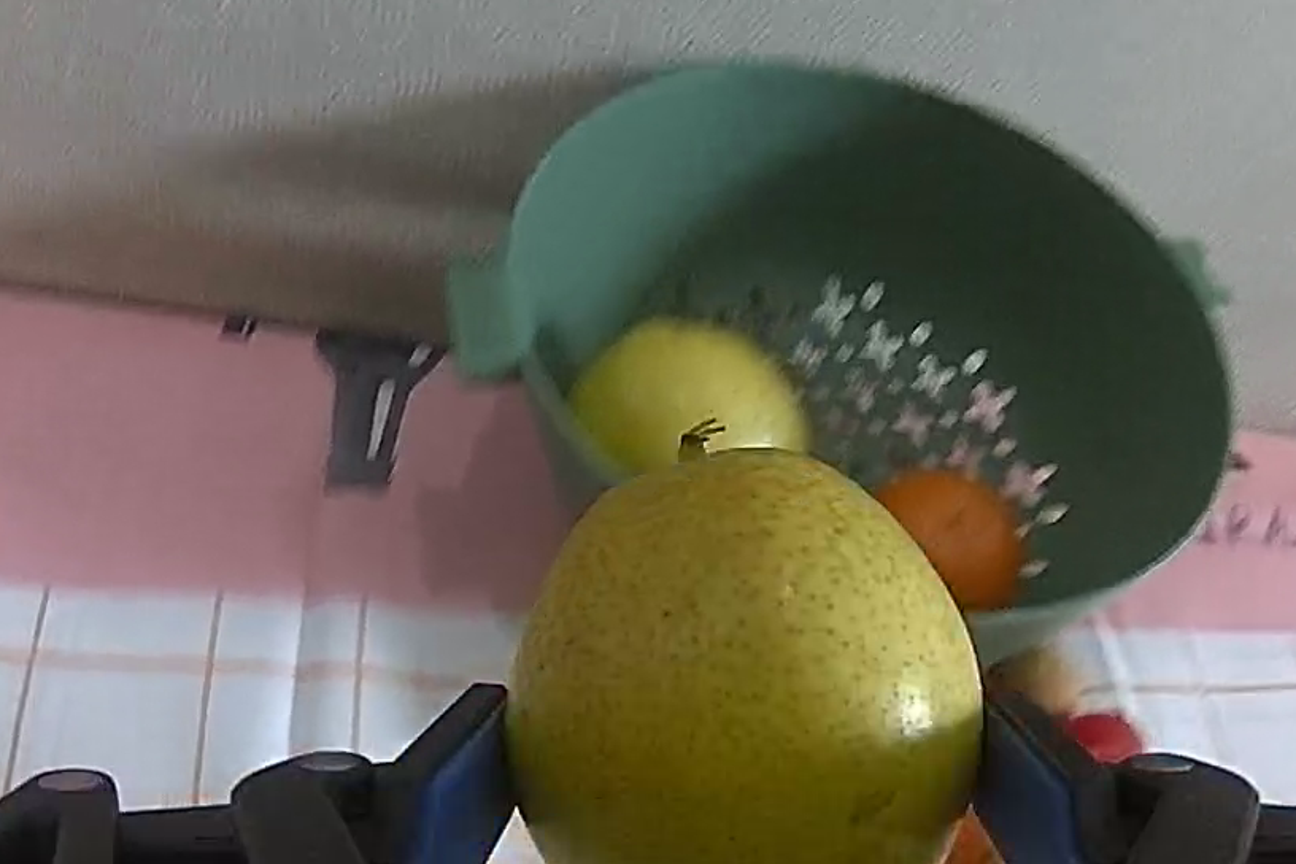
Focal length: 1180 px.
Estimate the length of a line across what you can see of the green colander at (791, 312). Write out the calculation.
Physical span ≈ 19.7 cm
Edges: (514, 208), (1222, 475)
Apparent span = √((1222 - 514)² + (475 - 208)²) = 757 px
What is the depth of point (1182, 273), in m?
0.335
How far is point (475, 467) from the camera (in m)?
0.332
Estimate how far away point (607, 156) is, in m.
0.328
